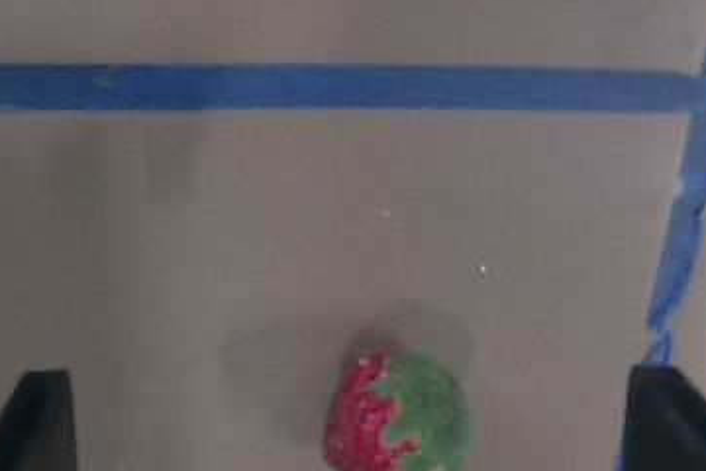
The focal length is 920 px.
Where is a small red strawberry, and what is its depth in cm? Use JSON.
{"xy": [397, 426], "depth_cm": 19.4}
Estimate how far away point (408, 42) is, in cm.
19.4
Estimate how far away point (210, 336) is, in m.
0.209
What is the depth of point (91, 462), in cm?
21.4
